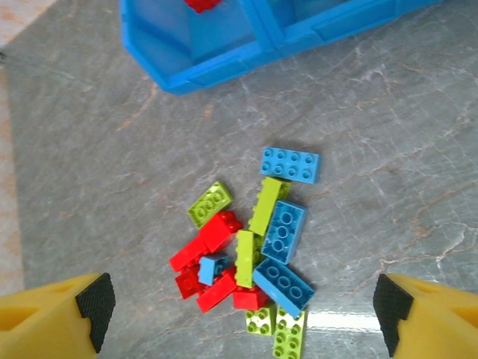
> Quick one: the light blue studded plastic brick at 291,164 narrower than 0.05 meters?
yes
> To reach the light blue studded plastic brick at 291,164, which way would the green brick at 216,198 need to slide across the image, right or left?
right
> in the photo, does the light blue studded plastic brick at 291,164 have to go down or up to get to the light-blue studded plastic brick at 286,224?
down
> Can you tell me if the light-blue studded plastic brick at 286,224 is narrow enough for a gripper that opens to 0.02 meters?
no
